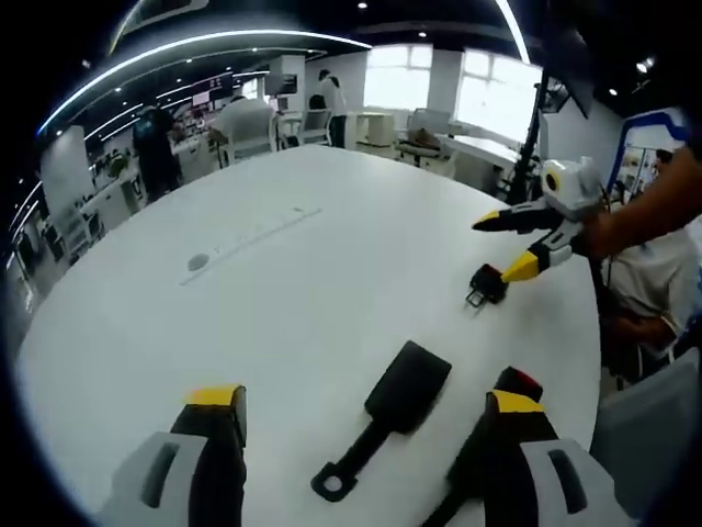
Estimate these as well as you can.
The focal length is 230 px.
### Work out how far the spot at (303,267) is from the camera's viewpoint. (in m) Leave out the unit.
0.31

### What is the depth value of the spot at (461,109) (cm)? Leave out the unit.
319

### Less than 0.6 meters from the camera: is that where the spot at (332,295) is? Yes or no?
Yes

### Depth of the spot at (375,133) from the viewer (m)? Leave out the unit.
3.36

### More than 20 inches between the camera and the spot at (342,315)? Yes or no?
No

